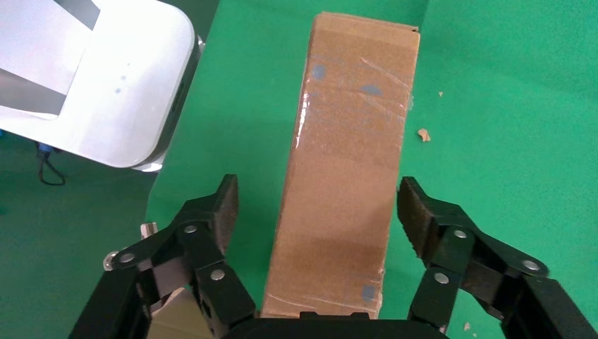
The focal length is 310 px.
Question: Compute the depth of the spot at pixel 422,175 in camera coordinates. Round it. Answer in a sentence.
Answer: The camera sees the spot at pixel 422,175 at a depth of 37 cm.

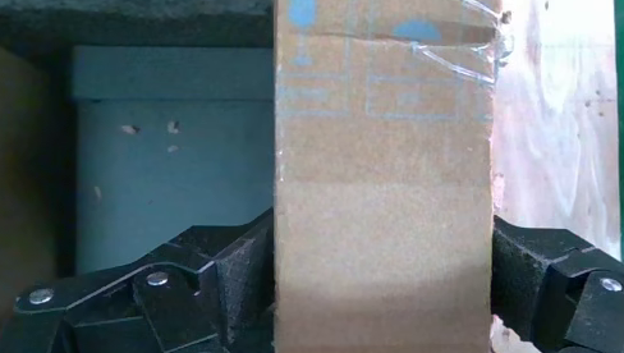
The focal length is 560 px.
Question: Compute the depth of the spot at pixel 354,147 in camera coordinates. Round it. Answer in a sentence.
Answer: The camera sees the spot at pixel 354,147 at a depth of 13 cm.

